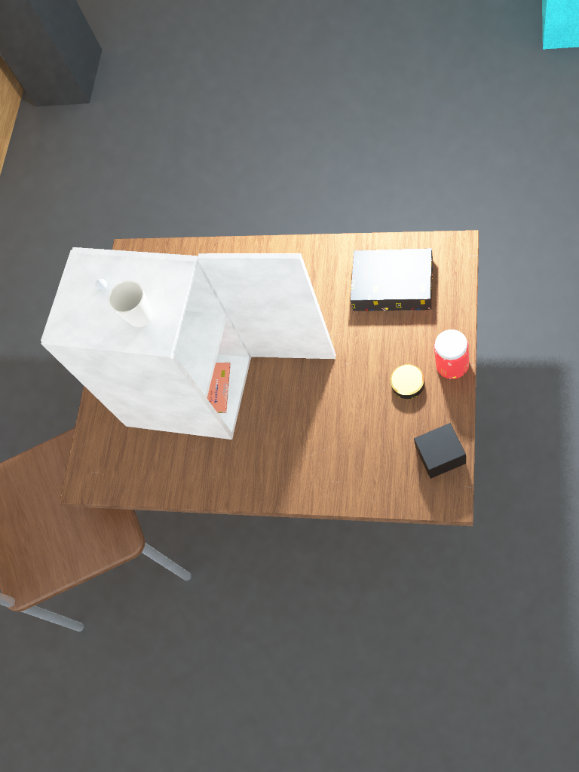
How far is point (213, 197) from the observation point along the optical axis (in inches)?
132.49

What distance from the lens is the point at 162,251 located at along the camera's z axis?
255.9cm

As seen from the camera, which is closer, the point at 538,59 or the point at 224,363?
the point at 224,363

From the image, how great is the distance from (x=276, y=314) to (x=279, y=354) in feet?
0.762

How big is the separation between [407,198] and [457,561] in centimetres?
133.7

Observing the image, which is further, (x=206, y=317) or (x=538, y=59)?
(x=538, y=59)

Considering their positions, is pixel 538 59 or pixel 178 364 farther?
pixel 538 59

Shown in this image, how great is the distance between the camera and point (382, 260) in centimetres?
232.9

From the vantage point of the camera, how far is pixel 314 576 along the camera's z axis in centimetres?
270.3

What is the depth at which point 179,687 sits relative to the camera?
8.694ft

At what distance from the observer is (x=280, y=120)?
3.452 m

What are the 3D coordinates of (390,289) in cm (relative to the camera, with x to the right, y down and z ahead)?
(26.4, -25.4, 229.0)

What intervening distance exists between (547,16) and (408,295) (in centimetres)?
157.4

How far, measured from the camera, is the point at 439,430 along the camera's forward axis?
2098 mm

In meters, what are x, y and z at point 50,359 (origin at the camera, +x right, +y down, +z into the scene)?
(-0.880, -0.099, 3.216)

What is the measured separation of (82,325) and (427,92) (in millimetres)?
2029

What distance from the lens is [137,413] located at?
2.225m
